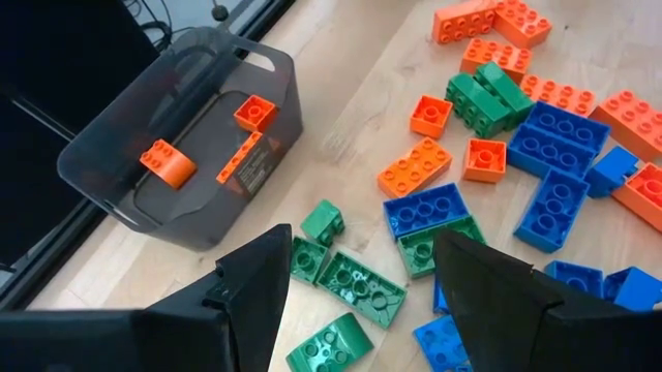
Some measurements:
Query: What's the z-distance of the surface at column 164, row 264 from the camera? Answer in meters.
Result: Roughly 0.320 meters from the viewpoint.
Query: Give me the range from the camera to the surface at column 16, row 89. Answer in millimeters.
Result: Close to 1017 millimeters.
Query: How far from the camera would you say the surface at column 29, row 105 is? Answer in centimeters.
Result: I'd say 104.8 centimeters.
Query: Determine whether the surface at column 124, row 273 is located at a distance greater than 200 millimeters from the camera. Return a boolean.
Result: true
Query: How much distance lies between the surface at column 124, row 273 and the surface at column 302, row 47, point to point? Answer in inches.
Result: The distance is about 13.0 inches.
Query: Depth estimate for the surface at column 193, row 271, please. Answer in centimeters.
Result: The depth is 31.3 centimeters.
